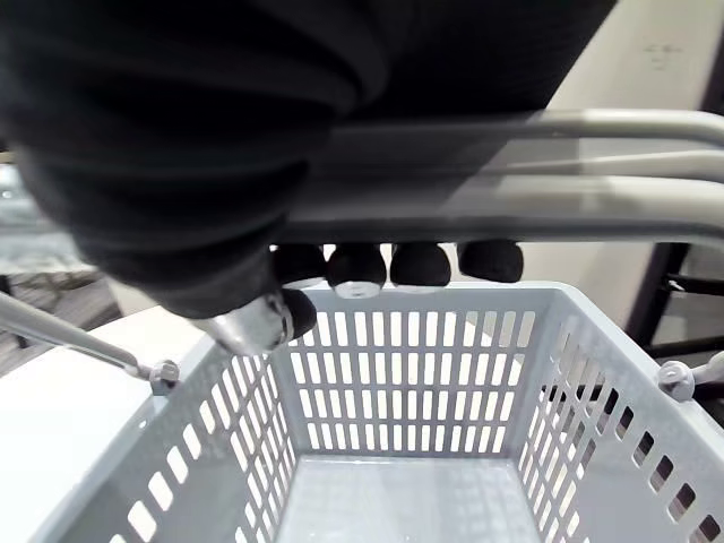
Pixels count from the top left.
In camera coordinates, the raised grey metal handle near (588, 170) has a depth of 0.07 metres.
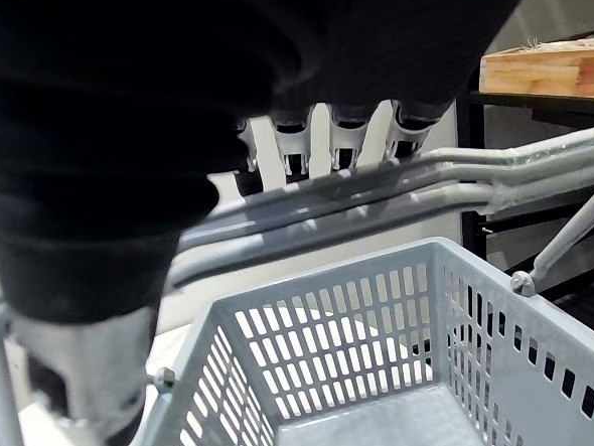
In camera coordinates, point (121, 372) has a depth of 0.08 metres.
